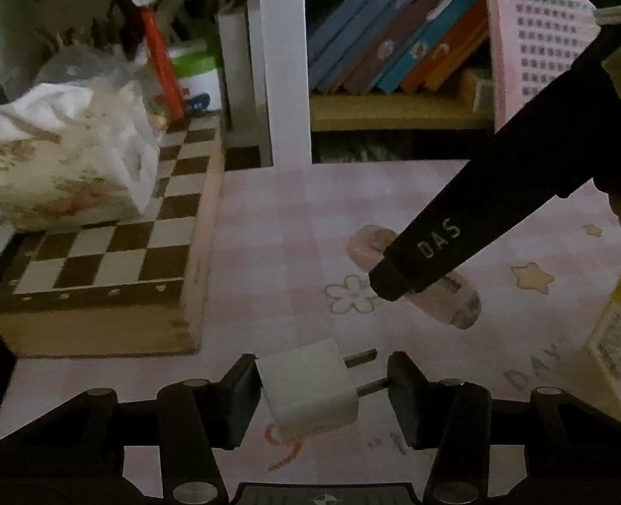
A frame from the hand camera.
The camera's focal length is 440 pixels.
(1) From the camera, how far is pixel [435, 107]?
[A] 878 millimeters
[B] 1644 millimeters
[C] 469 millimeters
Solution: C
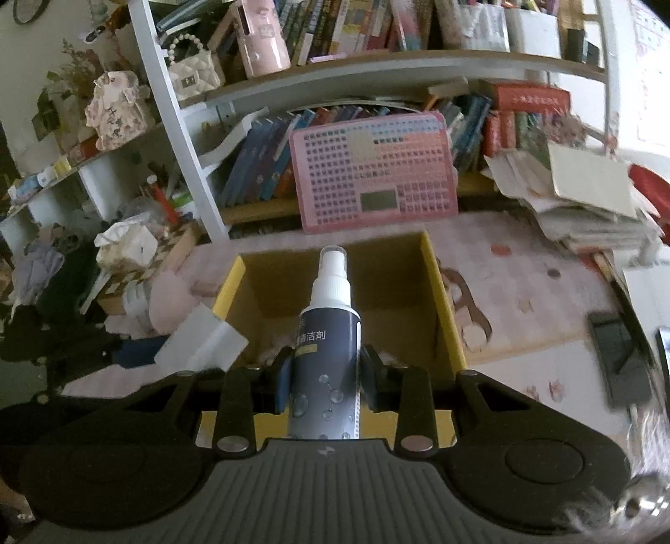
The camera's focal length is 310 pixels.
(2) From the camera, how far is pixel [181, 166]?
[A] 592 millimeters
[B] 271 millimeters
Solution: A
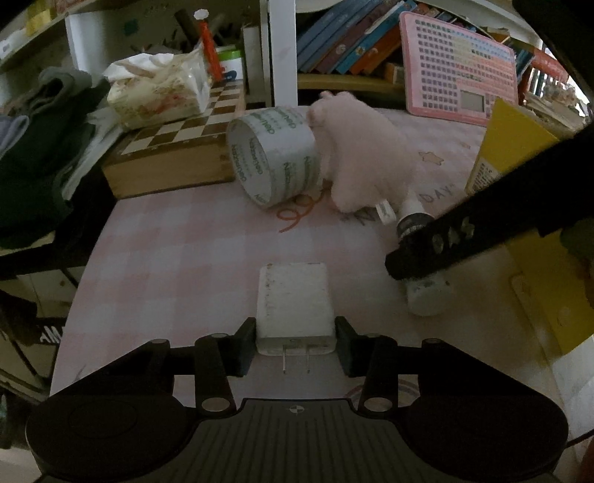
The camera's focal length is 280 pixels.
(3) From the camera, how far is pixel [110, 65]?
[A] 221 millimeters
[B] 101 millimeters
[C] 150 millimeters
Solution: A
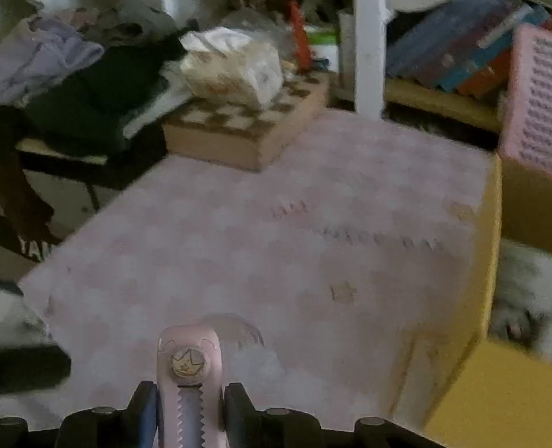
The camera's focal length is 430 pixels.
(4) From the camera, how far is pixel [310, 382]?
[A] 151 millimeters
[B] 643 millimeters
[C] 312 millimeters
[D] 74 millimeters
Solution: C
